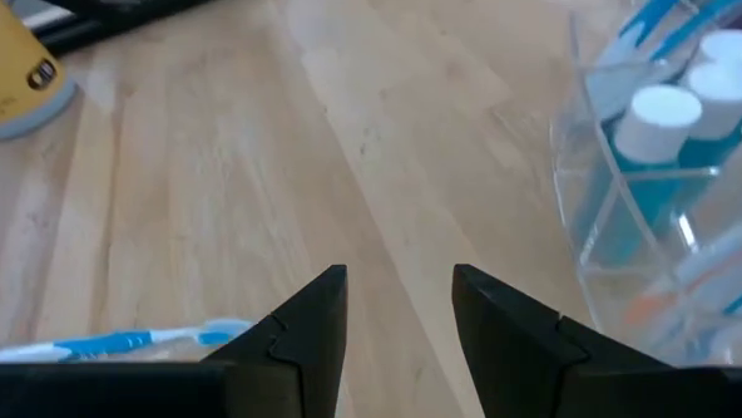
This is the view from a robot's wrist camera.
- What is the separation between the fingertips and the toothbrush at (70, 350) (meters)?
= 0.247
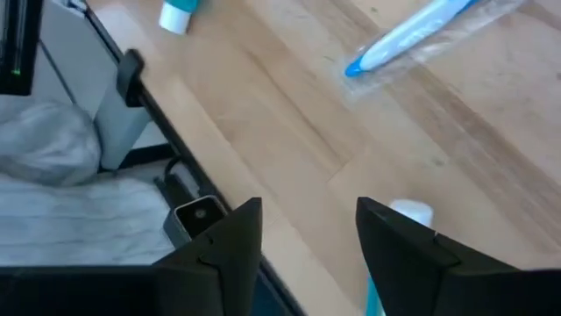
- What is the separation between the fingertips and the white cap at (173, 17) (meters)?
= 0.216
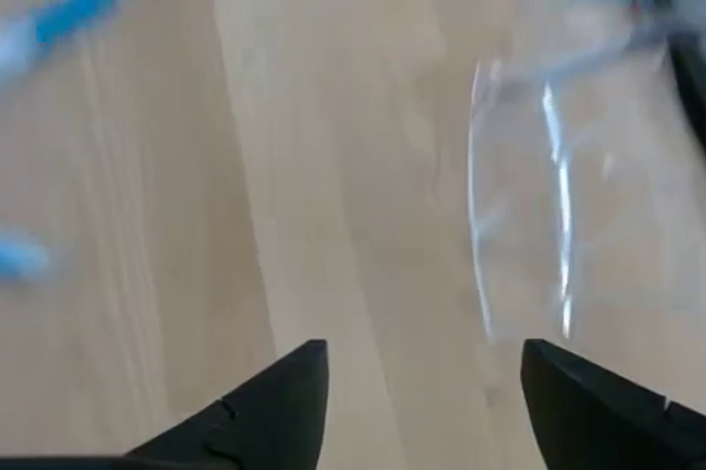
- What is the separation between the fingertips and the toothbrush at (9, 46) (meters)?
= 0.257
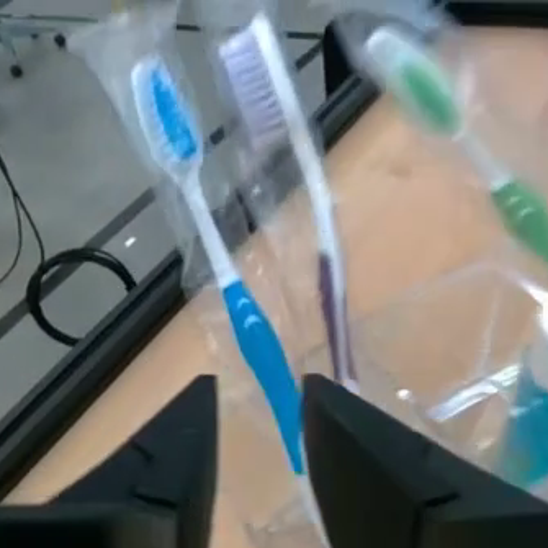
- What is the separation between the fingertips and the toothbrush at (521, 211) (meters)?
= 0.237
